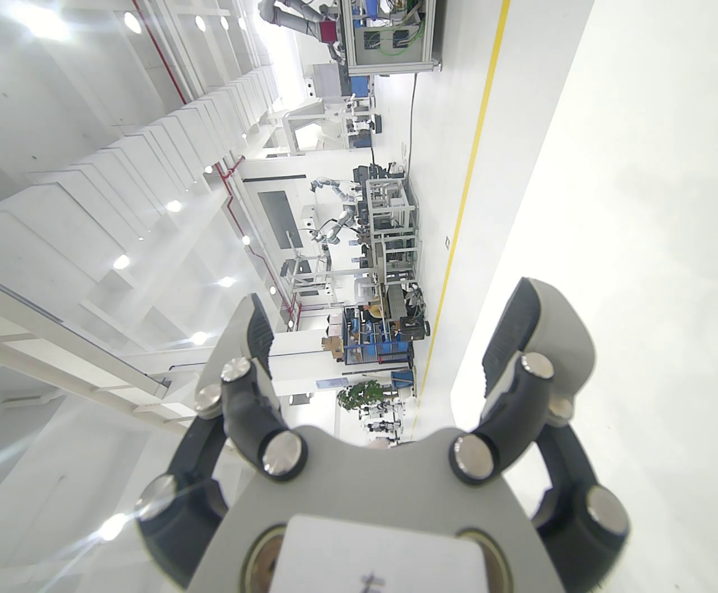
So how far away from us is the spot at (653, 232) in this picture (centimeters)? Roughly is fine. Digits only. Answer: 20
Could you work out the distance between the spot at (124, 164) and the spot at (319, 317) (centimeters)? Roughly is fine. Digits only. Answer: 489
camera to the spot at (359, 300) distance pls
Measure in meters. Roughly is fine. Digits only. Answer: 4.87
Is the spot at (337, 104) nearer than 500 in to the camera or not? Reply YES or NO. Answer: YES
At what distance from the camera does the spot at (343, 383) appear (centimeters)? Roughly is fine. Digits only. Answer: 609
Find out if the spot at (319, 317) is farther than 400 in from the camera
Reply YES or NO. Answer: NO
